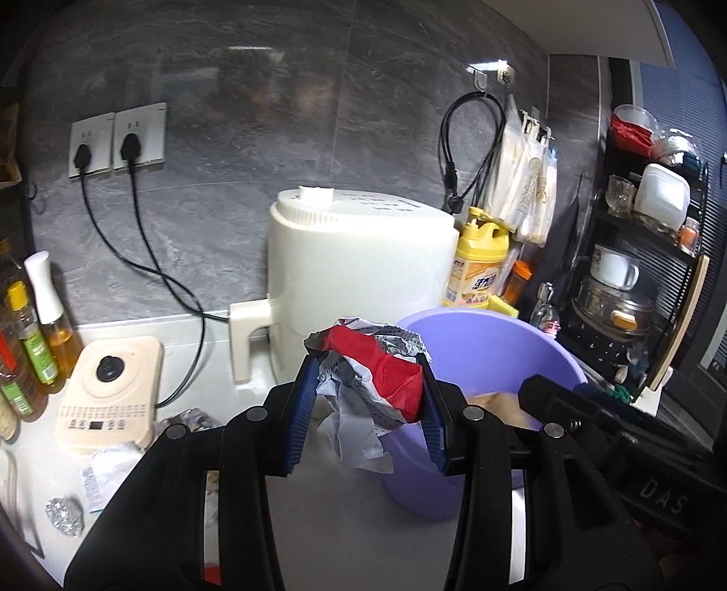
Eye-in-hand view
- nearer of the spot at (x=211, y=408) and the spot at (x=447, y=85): The spot at (x=211, y=408)
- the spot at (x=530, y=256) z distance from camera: 0.691 meters
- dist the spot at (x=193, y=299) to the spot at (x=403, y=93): 0.497 meters
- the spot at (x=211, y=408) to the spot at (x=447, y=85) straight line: 0.667 meters
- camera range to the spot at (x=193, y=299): 0.399 meters
